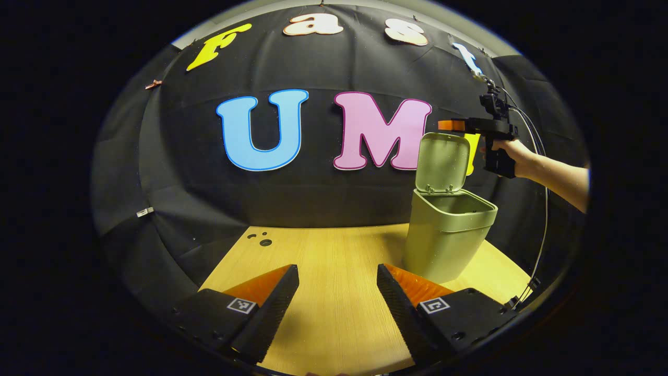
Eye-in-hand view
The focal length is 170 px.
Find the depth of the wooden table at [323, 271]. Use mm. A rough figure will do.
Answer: about 482 millimeters
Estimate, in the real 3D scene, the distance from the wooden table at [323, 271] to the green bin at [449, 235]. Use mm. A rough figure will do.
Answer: about 389 millimeters
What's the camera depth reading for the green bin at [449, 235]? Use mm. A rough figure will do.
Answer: about 297 millimeters
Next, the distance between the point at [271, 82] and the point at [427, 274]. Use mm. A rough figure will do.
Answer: about 795 millimeters
